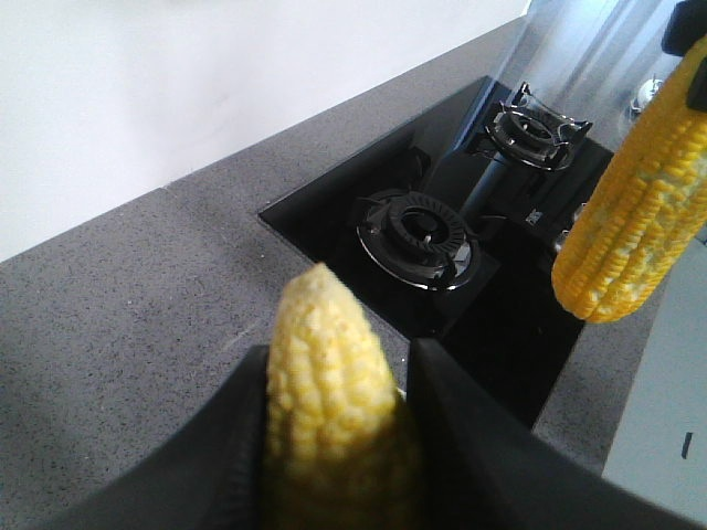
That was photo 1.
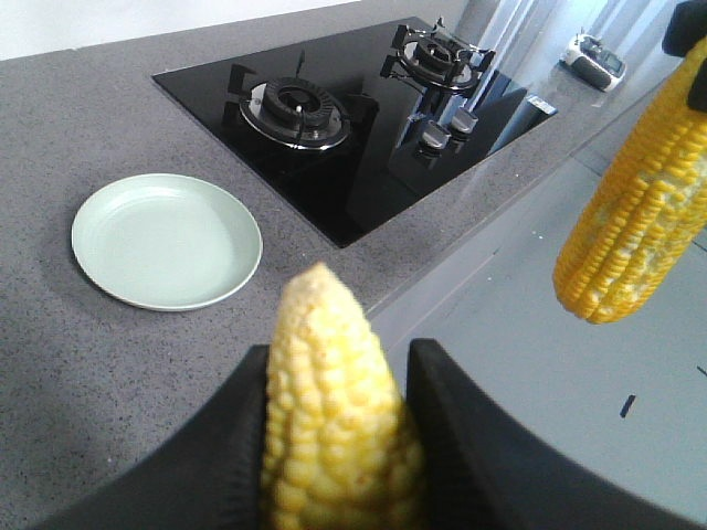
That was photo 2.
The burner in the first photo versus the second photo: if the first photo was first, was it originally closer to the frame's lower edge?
yes
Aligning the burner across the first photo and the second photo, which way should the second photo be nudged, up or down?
down
